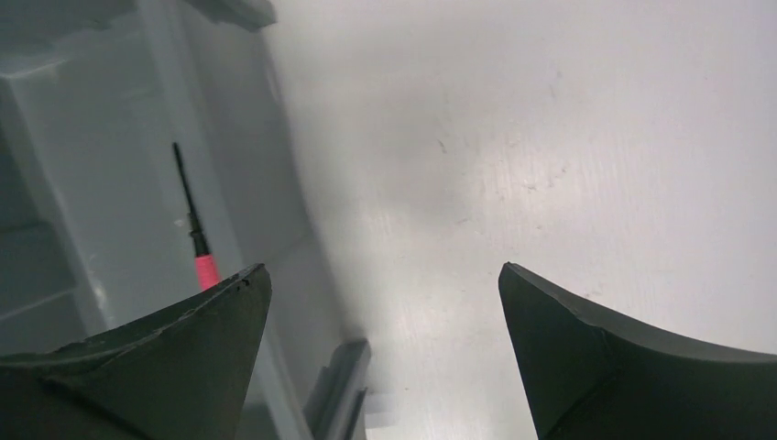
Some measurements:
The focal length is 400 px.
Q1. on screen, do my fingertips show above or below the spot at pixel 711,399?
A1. above

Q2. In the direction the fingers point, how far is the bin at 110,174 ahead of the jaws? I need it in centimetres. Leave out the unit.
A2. 19.6

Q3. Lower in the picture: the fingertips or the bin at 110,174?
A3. the fingertips

